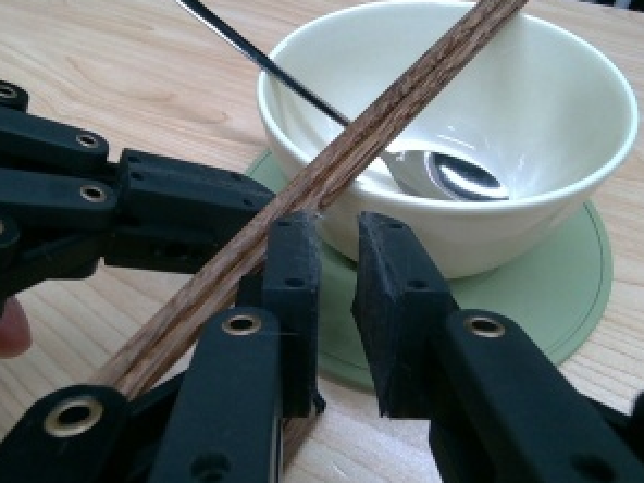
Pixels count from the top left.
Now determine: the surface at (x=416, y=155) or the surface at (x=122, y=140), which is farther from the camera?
the surface at (x=122, y=140)

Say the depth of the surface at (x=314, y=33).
approx. 0.188 meters

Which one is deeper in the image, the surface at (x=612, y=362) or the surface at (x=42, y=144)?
the surface at (x=612, y=362)

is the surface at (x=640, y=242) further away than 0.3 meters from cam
no

